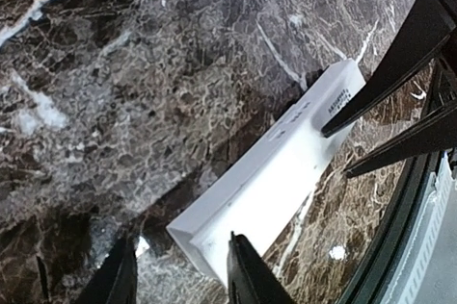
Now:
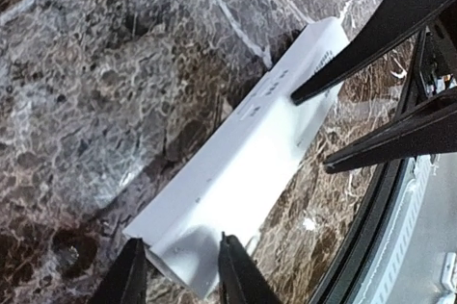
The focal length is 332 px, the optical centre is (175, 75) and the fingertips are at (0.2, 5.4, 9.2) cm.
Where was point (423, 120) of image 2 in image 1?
[425, 126]
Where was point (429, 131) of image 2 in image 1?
[424, 133]
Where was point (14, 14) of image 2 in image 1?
[114, 48]
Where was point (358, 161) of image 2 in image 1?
[371, 165]
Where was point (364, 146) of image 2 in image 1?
[375, 152]
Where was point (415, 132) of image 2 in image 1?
[413, 135]
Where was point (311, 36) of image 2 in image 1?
[331, 75]
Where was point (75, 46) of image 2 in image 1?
[161, 73]
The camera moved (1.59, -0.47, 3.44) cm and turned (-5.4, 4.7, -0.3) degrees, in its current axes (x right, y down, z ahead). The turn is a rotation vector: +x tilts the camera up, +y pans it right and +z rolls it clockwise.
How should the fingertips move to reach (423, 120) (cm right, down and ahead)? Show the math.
Match in image 1: (425, 126)
Lens distortion: too large to triangulate
Depth by eye ≈ 8.9 cm
Right of the camera ≈ 8.4 cm
Down from the camera ≈ 1.5 cm
From the fingertips = (right, down, depth) − fingertips = (8.4, 1.5, 8.9) − (0.2, 5.4, 9.2) = (8.2, -3.9, -0.3) cm
Would closing now pinch that exact spot? no
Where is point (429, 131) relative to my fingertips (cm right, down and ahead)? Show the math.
Match in image 1: (424, 133)
Lens distortion: too large to triangulate
Depth by eye ≈ 8.5 cm
Right of the camera ≈ 8.3 cm
Down from the camera ≈ 1.8 cm
From the fingertips = (right, down, depth) − fingertips = (8.3, 1.8, 8.5) − (0.2, 5.4, 9.2) = (8.1, -3.6, -0.7) cm
Would closing now pinch that exact spot? no
